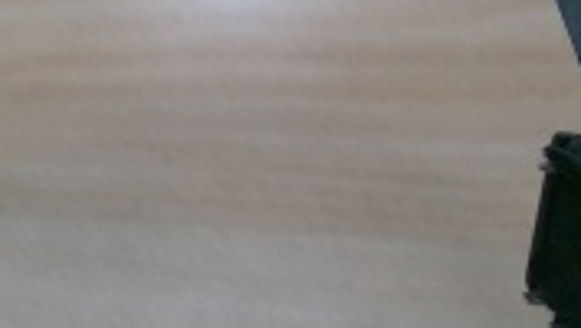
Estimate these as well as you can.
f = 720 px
Question: Can you tell how far the spot at pixel 96,41 is from the camera? [mm]
Answer: 149 mm.

Question: What is the depth value of the spot at pixel 303,208? [mm]
Answer: 135 mm.

Question: Estimate depth: the spot at pixel 388,293. [mm]
Answer: 129 mm.

